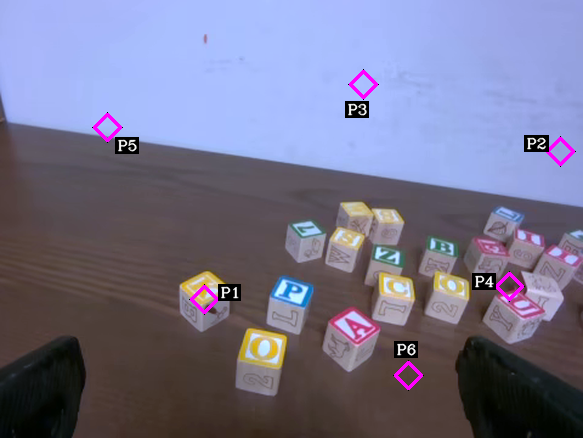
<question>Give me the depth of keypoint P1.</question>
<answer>11.8 in.</answer>
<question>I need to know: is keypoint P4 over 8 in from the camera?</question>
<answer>Yep.</answer>
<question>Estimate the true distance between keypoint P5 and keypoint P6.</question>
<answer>22.9 in.</answer>
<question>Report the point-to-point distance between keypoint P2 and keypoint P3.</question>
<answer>11.7 in.</answer>
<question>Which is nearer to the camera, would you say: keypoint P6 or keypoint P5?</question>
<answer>Keypoint P6.</answer>
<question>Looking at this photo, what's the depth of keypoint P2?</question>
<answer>22.8 in.</answer>
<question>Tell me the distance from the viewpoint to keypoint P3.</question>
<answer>22.1 in.</answer>
